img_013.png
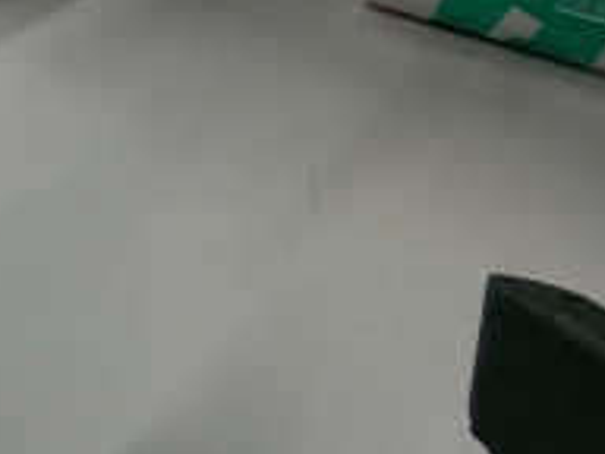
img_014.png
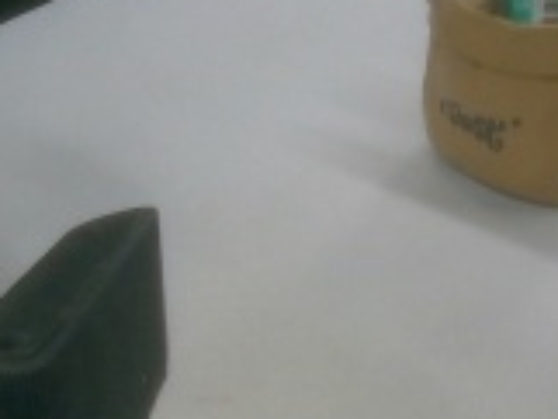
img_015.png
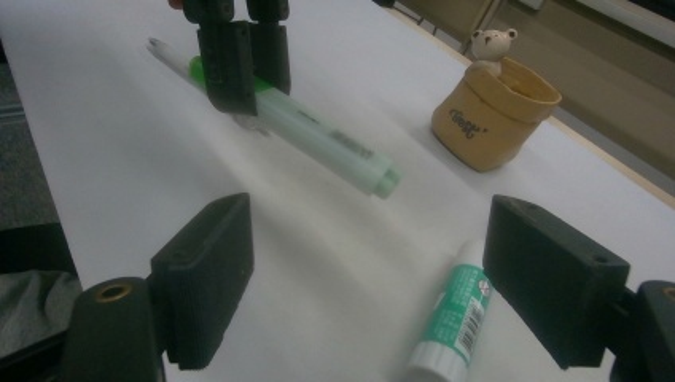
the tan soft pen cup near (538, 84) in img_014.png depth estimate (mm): 248
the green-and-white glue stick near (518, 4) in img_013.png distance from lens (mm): 257
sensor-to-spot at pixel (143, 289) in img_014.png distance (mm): 88
